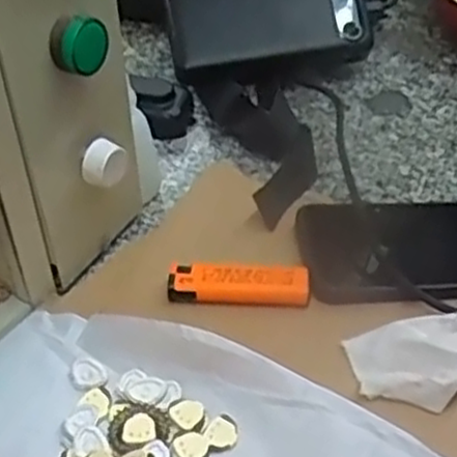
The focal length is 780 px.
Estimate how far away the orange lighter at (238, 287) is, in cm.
44.2
